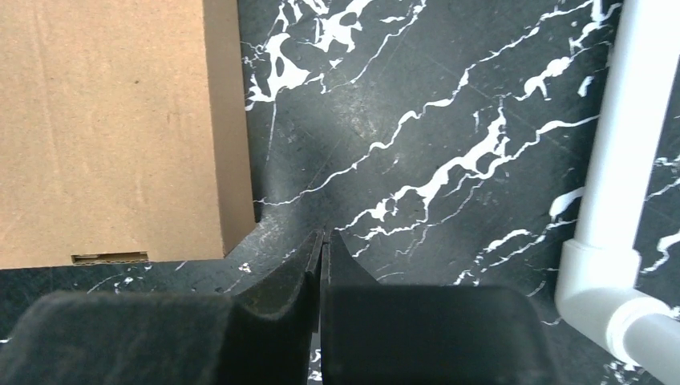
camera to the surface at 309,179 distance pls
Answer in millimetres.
191 millimetres.
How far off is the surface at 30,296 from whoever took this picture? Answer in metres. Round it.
0.19 metres.
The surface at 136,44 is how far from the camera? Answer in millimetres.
127 millimetres.
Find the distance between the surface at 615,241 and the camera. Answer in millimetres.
177 millimetres.
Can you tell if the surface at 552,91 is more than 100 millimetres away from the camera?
Yep.
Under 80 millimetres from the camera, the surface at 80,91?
Nope.
